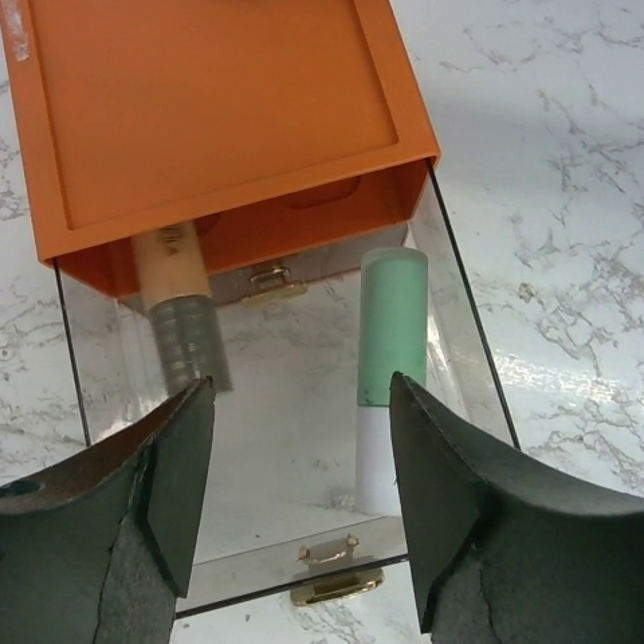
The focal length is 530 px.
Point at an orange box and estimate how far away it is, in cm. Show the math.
Pixel: (270, 120)
Edges: (23, 155), (418, 91)
Apparent span = √((418 - 23)² + (155 - 91)²) = 400 px
Physical span ≈ 16.1 cm
Distance = focal length · physical span / apparent span = 530 · 16.1 / 400 = 21.3 cm
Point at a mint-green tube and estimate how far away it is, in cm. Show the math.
Pixel: (393, 322)
Edges: (360, 326), (426, 328)
Apparent span = √((426 - 360)² + (328 - 326)²) = 66 px
Physical span ≈ 2.9 cm
Distance = focal length · physical span / apparent span = 530 · 2.9 / 66 = 23.3 cm
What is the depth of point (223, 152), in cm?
21.0
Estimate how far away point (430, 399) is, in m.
0.125
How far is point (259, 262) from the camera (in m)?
0.272
